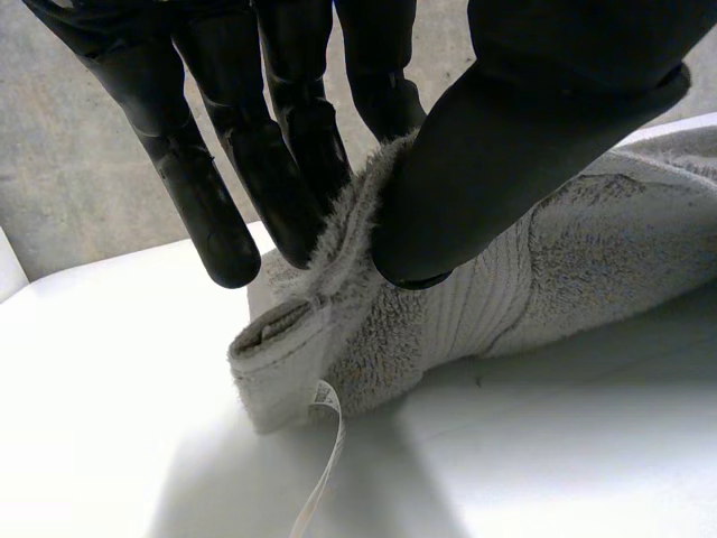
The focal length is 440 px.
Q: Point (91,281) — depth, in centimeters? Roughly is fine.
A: 55
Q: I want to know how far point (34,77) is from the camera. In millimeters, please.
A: 550
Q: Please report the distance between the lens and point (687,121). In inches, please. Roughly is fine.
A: 31
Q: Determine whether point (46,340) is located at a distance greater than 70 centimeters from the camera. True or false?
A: False.
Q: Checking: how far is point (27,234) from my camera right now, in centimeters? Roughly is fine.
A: 60
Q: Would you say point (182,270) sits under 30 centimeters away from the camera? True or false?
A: False.
